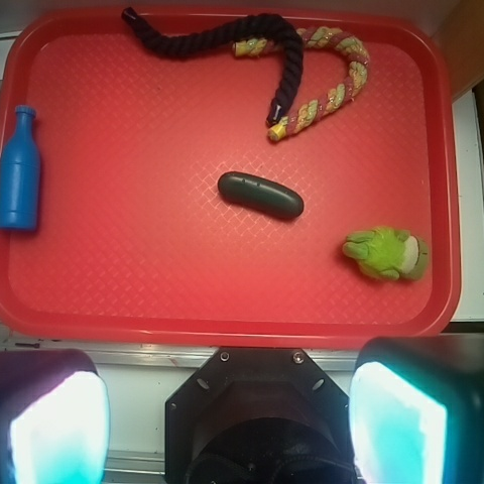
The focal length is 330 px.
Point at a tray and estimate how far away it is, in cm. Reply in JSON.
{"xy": [164, 293], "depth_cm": 29.5}
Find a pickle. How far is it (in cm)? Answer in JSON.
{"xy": [261, 195], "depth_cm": 28.1}
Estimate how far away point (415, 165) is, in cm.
30.3
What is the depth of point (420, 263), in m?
0.275
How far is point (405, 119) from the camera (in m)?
0.307
